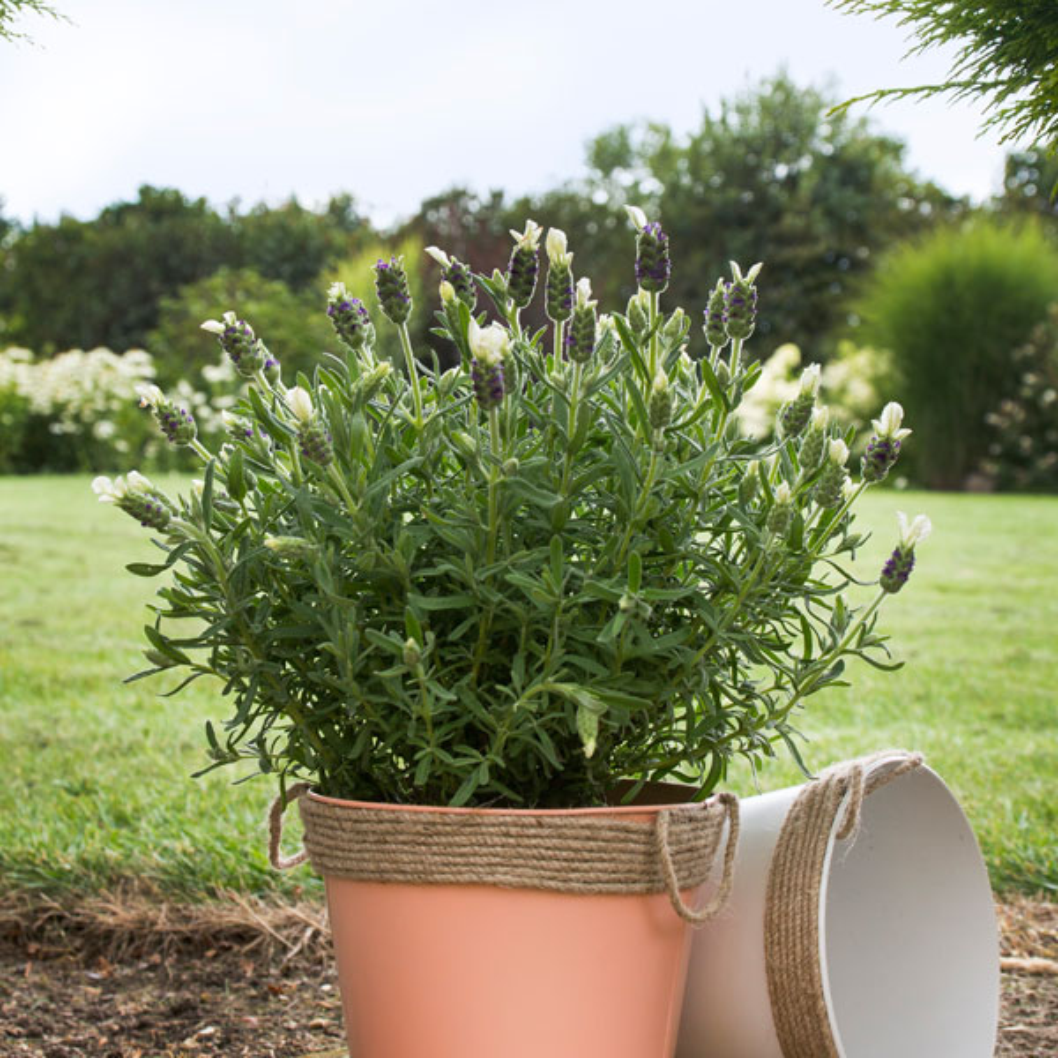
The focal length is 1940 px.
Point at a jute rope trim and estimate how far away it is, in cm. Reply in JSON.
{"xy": [519, 847], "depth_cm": 92.2}
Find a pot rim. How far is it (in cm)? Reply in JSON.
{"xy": [514, 812], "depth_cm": 92.6}
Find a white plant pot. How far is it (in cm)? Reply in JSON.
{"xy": [861, 935], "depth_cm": 112.7}
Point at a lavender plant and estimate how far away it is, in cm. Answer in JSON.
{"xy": [512, 547], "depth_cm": 94.3}
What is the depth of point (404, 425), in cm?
97.2
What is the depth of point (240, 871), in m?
1.409
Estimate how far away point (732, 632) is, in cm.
96.3
